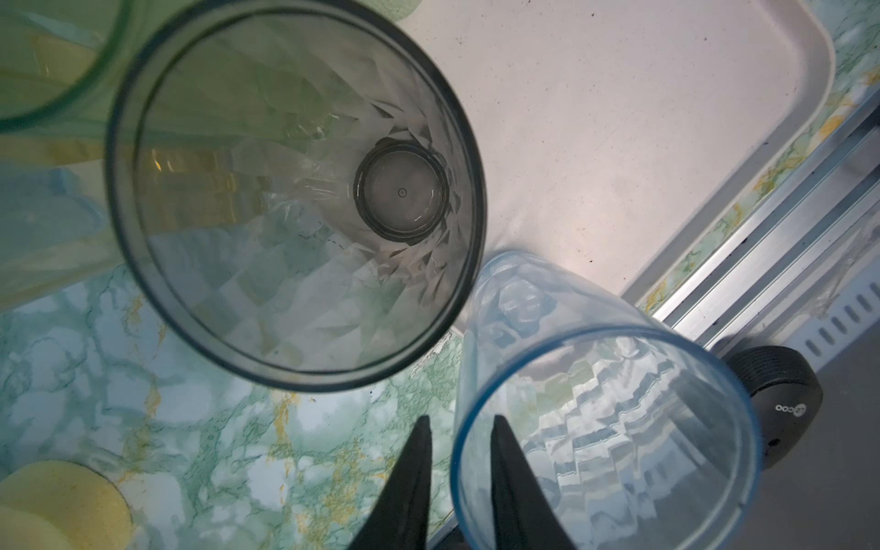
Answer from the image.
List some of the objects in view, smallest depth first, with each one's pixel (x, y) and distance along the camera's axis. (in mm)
1. white plastic tray: [612, 135]; 197 mm
2. black plastic device: [786, 394]; 202 mm

